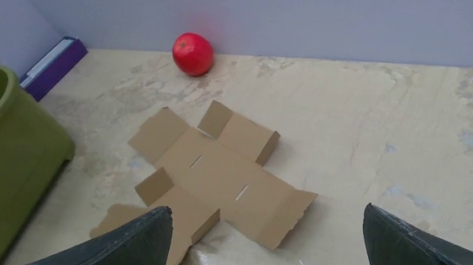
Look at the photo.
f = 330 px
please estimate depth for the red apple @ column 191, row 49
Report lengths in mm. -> roughly 611 millimeters
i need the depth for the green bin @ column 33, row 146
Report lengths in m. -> roughly 0.533 meters
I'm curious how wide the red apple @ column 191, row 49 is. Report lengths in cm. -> roughly 7.5 centimeters
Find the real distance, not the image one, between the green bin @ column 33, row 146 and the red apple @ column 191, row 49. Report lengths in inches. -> roughly 12.4 inches
